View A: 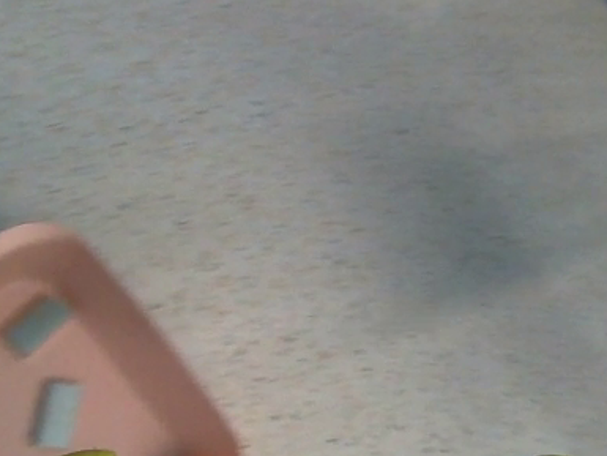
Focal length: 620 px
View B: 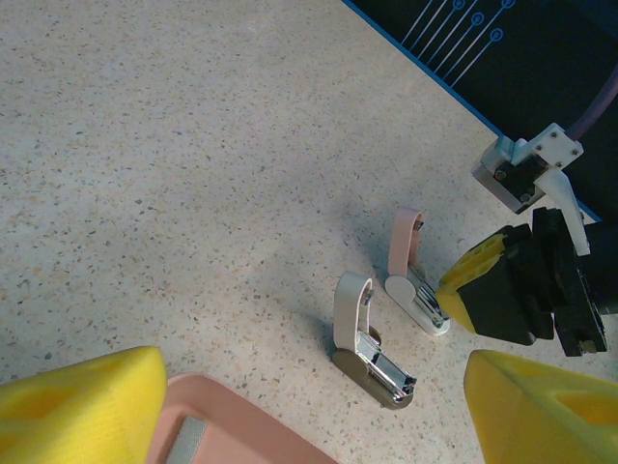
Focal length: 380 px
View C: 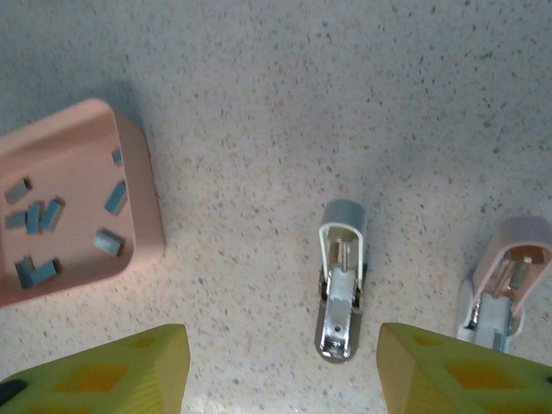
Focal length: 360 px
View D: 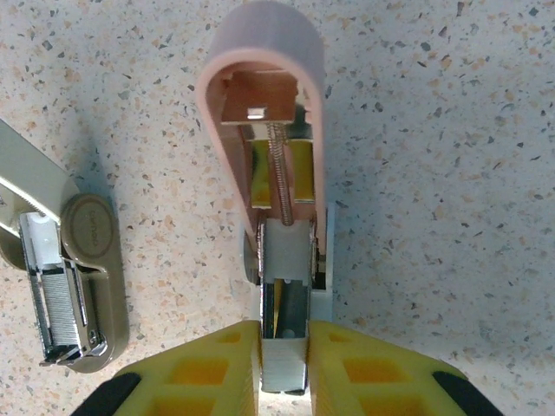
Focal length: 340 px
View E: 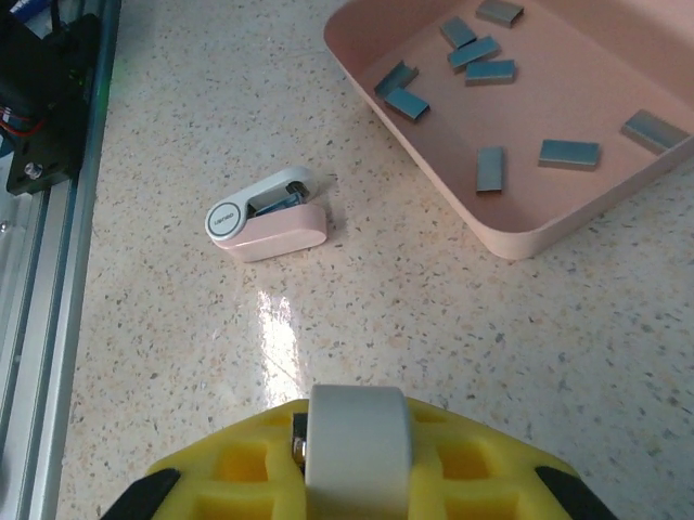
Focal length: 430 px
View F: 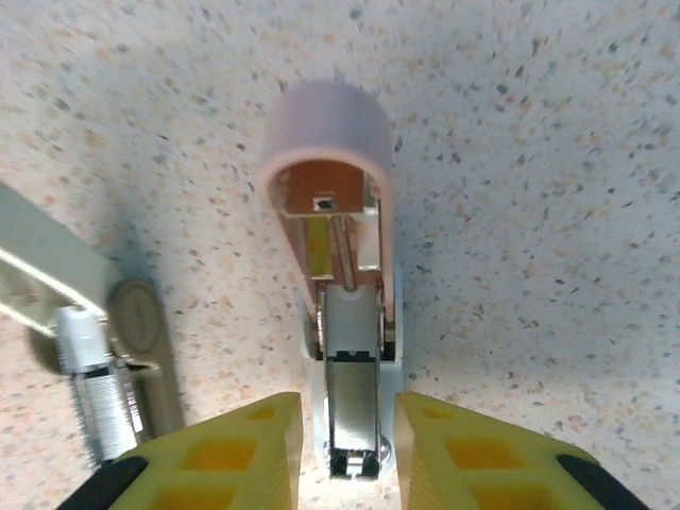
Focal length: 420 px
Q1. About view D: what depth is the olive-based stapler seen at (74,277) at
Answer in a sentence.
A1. The depth of the olive-based stapler seen at (74,277) is 11.4 cm.

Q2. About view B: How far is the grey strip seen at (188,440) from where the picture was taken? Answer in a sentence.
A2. The camera is separated from the grey strip seen at (188,440) by 19.5 cm.

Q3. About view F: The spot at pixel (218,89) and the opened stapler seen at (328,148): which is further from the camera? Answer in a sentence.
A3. Depth comparison of the spot at pixel (218,89) and the opened stapler seen at (328,148): the farther is the spot at pixel (218,89).

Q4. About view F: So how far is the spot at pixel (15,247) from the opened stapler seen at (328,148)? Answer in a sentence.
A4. The 3D distance between the spot at pixel (15,247) and the opened stapler seen at (328,148) comes to 7.5 cm.

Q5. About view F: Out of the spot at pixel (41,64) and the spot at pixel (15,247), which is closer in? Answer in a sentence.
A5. In the comparison between the spot at pixel (41,64) and the spot at pixel (15,247), the closer to the camera is the spot at pixel (15,247).

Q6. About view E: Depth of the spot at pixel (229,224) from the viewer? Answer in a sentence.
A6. The spot at pixel (229,224) appears at a camera distance of 23.4 cm.

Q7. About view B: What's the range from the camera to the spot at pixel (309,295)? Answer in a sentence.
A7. The z-distance from the camera to the spot at pixel (309,295) is 27.9 cm.

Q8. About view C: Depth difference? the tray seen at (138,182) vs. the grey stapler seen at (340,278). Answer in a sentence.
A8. The tray seen at (138,182) sits deeper in the scene than the grey stapler seen at (340,278), by 4.7 cm.

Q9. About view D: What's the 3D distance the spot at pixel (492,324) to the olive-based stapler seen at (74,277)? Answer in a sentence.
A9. The distance from the spot at pixel (492,324) to the olive-based stapler seen at (74,277) is 14.0 cm.

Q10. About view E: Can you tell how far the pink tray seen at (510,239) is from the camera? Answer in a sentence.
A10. The range from the camera to the pink tray seen at (510,239) is 16.6 cm.

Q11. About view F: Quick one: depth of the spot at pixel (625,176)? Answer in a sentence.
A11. The camera depth at the spot at pixel (625,176) is 12.1 cm.

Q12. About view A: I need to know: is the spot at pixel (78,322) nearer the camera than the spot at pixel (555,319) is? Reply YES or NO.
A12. YES

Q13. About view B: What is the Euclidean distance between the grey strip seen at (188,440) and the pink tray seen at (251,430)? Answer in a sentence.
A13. Measured in 3D, the distance from the grey strip seen at (188,440) to the pink tray seen at (251,430) is 3.3 cm.

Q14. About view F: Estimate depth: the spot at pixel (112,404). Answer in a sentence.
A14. From where the picture was taken, the spot at pixel (112,404) is about 12.0 cm away.

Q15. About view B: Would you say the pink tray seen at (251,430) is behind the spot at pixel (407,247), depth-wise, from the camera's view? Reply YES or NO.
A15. NO

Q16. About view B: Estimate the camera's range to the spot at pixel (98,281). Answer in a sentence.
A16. The camera is separated from the spot at pixel (98,281) by 22.1 cm.

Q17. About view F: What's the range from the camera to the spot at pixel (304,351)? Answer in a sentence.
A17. From the lens, the spot at pixel (304,351) is about 12.4 cm away.

